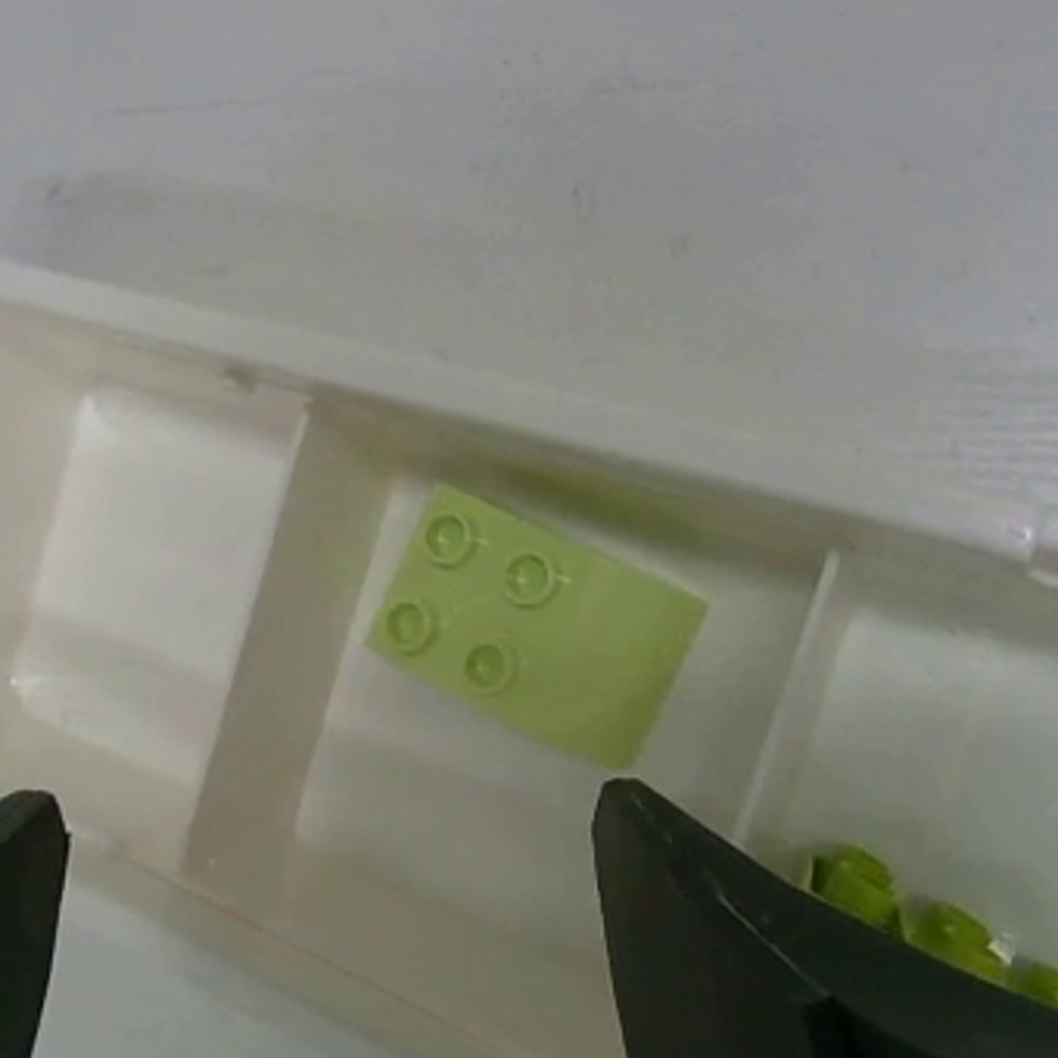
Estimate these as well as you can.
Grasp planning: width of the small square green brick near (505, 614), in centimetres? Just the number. 3.0
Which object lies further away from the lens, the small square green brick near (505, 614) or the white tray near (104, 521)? white tray
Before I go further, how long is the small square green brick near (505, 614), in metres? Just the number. 0.049
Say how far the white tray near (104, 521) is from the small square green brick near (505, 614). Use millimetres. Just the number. 106
